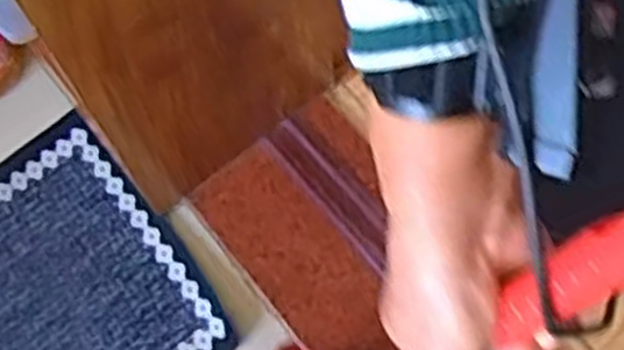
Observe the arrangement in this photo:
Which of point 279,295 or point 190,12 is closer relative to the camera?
point 190,12

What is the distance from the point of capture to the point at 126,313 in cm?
113.8

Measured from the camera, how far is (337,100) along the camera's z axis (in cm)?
121.9

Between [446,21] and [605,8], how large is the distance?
5.5 centimetres

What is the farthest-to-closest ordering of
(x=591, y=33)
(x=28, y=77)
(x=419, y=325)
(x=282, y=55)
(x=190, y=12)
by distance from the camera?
1. (x=28, y=77)
2. (x=282, y=55)
3. (x=190, y=12)
4. (x=419, y=325)
5. (x=591, y=33)

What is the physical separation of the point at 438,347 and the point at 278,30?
24.98 inches

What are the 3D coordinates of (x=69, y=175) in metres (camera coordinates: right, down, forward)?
(-0.319, 0.000, 1.204)

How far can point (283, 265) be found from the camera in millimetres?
1135

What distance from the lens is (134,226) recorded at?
117.6cm

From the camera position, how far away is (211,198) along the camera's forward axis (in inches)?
46.17

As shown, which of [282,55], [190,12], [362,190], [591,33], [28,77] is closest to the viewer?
[591,33]

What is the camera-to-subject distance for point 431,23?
1.142 feet

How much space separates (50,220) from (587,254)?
947 millimetres

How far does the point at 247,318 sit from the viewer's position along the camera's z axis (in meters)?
1.136

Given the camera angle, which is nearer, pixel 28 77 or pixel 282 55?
pixel 282 55

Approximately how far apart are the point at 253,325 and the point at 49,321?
25.4cm

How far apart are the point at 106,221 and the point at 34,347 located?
0.585ft

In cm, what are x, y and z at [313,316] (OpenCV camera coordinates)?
(0.1, 16.9, 112.1)

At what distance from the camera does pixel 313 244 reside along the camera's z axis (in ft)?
3.680

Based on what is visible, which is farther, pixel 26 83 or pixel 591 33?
pixel 26 83

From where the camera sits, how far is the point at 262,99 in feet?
3.531

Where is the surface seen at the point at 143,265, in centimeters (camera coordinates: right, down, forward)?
(-21.0, 11.4, 115.7)

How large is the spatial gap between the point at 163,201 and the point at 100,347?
0.193 metres
